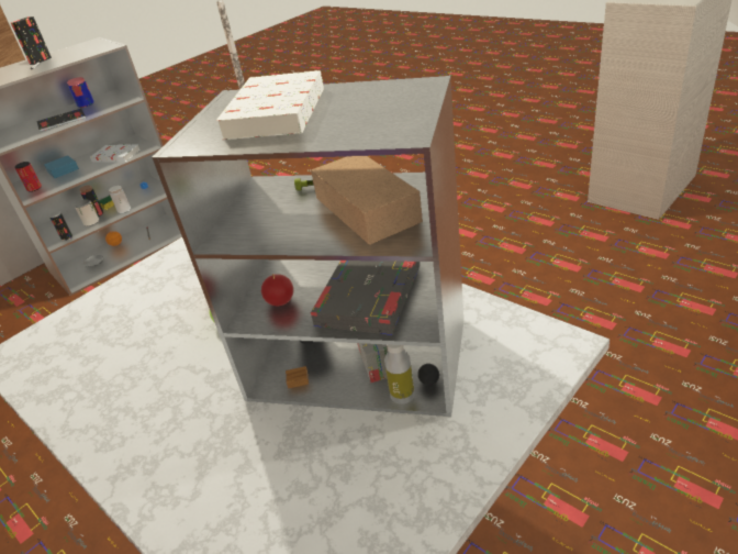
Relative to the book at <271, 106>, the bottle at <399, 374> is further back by 0.184 m.
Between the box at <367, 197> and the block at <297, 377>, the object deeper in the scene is the block.
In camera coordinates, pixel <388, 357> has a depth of 1.101 m.
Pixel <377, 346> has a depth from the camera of 1.175 m.
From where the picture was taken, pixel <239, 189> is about 1.171 m away.
